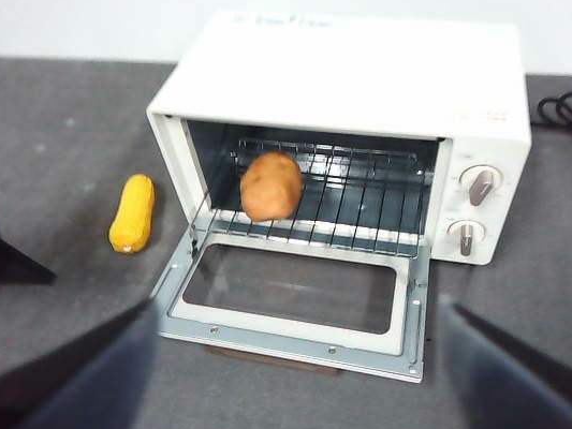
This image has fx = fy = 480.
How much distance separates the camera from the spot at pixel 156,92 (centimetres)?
86.9 cm
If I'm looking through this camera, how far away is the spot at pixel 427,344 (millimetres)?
504 mm
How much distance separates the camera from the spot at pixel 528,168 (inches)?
26.1 in
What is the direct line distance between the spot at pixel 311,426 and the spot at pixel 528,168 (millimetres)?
459 mm
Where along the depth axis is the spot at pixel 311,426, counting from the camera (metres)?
0.457 m
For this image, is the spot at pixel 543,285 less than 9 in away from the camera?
nope
